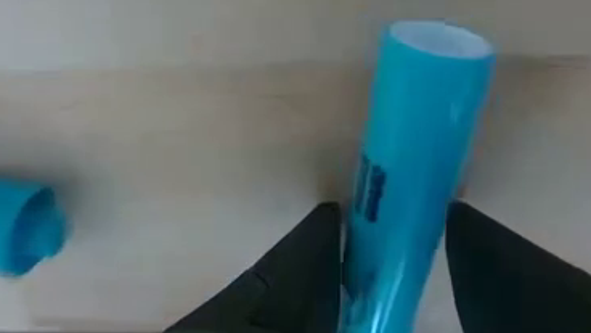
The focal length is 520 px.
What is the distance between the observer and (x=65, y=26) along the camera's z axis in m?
0.093

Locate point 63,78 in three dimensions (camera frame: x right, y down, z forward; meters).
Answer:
(-0.042, -0.016, 0.099)

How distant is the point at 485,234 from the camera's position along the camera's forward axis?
8.6 cm

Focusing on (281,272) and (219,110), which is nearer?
(281,272)

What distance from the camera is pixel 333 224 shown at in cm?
9.5

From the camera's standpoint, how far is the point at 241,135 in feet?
0.330

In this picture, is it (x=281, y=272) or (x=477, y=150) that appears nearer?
(x=281, y=272)

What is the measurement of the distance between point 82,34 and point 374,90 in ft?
0.171

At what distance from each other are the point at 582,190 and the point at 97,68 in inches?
3.72

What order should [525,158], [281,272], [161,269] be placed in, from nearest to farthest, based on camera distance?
1. [281,272]
2. [525,158]
3. [161,269]

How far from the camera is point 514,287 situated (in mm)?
71

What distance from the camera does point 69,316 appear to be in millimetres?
134

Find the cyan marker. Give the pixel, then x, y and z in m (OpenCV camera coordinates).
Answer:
(399, 182), at (0.017, 0.003, 0.085)

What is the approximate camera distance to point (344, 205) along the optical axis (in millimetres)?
106

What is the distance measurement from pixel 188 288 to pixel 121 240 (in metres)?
0.019

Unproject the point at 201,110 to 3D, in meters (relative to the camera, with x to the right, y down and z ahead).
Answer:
(-0.017, -0.011, 0.099)

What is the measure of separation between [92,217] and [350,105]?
62 millimetres

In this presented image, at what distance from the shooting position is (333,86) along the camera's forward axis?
0.304ft
